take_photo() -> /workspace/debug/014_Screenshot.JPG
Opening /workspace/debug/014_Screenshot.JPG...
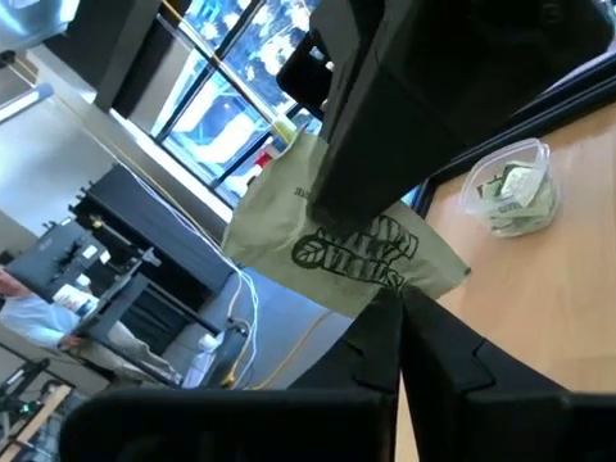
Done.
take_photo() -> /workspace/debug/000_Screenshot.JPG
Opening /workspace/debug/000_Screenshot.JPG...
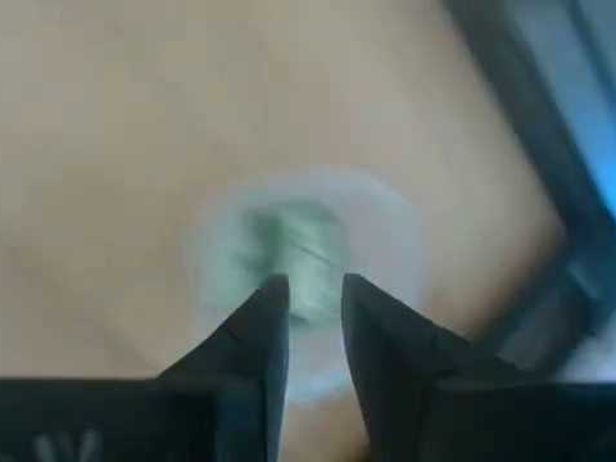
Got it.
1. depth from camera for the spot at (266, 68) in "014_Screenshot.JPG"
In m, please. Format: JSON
{"value_m": 3.66}
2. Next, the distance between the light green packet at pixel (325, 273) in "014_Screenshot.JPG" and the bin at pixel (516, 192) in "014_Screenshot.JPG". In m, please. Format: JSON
{"value_m": 0.31}
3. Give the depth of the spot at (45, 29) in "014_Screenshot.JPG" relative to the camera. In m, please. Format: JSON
{"value_m": 3.58}
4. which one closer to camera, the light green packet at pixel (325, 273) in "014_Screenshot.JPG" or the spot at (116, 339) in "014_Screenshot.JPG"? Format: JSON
{"value": "light green packet at pixel (325, 273) in \"014_Screenshot.JPG\""}
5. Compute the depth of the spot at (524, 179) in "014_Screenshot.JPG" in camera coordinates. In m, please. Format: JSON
{"value_m": 0.36}
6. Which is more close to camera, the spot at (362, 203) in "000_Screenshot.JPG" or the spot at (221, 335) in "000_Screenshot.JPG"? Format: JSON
{"value": "spot at (221, 335) in \"000_Screenshot.JPG\""}
